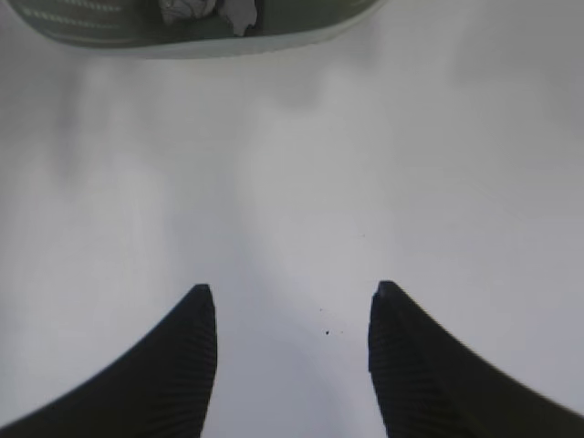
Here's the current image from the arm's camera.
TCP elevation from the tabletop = 144 millimeters
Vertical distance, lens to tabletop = 258 millimeters
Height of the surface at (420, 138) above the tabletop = 0 millimeters
